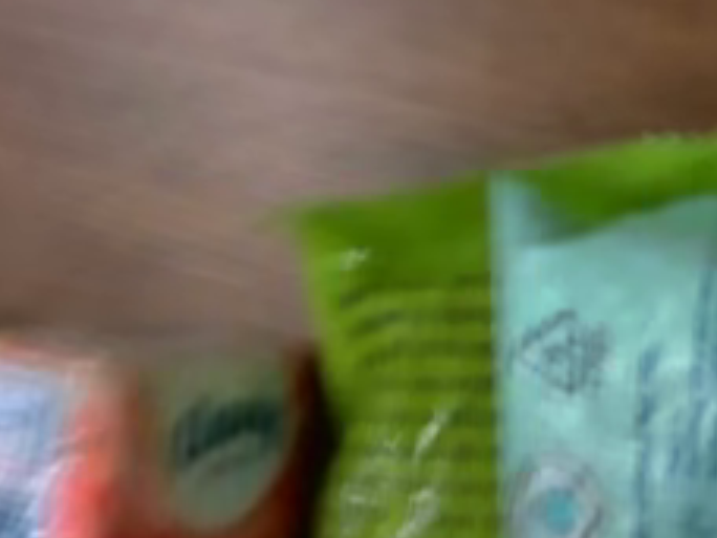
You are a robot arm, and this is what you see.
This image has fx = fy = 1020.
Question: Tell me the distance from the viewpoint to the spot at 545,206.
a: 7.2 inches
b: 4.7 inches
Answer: b

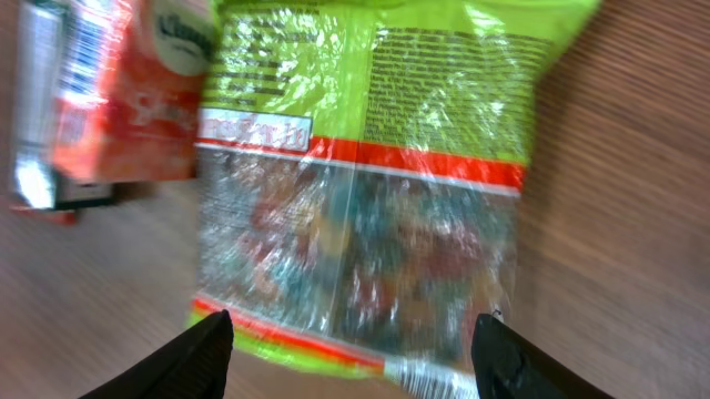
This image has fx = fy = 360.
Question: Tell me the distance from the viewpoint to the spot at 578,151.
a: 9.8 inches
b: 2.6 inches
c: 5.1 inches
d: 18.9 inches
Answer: c

